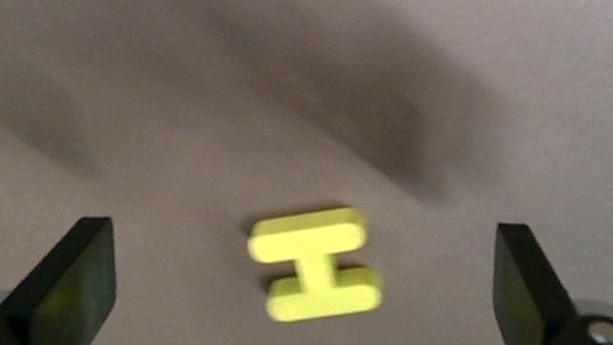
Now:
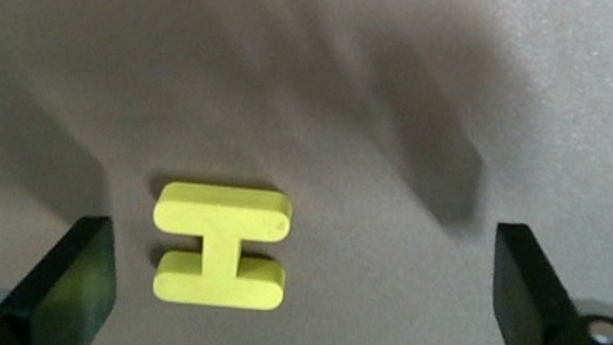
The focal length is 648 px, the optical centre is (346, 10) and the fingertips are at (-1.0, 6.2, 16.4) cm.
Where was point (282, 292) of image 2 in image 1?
[379, 292]
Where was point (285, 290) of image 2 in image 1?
[383, 290]
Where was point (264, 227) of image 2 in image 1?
[342, 239]
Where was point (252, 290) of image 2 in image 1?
[352, 296]
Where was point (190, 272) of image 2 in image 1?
[296, 292]
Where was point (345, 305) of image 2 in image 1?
[439, 293]
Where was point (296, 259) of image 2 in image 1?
[383, 262]
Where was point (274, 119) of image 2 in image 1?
[320, 140]
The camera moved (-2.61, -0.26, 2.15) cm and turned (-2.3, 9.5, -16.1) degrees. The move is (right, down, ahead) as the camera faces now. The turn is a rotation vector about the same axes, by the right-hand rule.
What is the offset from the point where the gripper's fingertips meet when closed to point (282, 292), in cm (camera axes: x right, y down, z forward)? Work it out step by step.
Same point in image 1: (379, 292)
Lens distortion: small
Without the rotation = (379, 292) rotated by (2.3, -9.5, 16.1) degrees = (197, 249)
Disparity in x = 197 − 282 = -85 px
Pixels from centre = 197 − 346 = -149 px
Depth = (focal length × move right − pixels from centre × move ahead) ÷ disparity = (648 × (-2.61) − (-149) × 2.15) ÷ (-85) = (-1691.28 − (-320.35)) ÷ (-85) = -1370.93 ÷ (-85) = 16.1 cm
Right of the camera = (x − centre x) × depth ÷ focal length = (282 − 346) × 16.1 ÷ 648 = -1.6 cm
Down from the camera = (y − centre y) × depth ÷ focal length = (292 − 10) × 16.1 ÷ 648 = 7.0 cm
Offset = (right, down, depth) − fingertips = (-1.6, 7.0, 16.1) − (-1.0, 6.2, 16.4) = (-0.6, 0.8, -0.3) cm
Between the fingers? yes
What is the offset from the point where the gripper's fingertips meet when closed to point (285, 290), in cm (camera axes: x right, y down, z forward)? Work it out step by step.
Same point in image 1: (383, 290)
Lens distortion: small
Without the rotation = (383, 290) rotated by (2.3, -9.5, 16.1) degrees = (201, 248)
Disparity in x = 201 − 285 = -84 px
Pixels from centre = 201 − 346 = -145 px
Depth = (focal length × move right − pixels from centre × move ahead) ÷ disparity = (648 × (-2.61) − (-145) × 2.15) ÷ (-84) = (-1691.28 − (-311.75)) ÷ (-84) = -1379.53 ÷ (-84) = 16.4 cm
Right of the camera = (x − centre x) × depth ÷ focal length = (285 − 346) × 16.4 ÷ 648 = -1.5 cm
Down from the camera = (y − centre y) × depth ÷ focal length = (290 − 10) × 16.4 ÷ 648 = 7.1 cm
Offset = (right, down, depth) − fingertips = (-1.5, 7.1, 16.4) − (-1.0, 6.2, 16.4) = (-0.5, 0.9, 0.0) cm
Between the fingers? yes
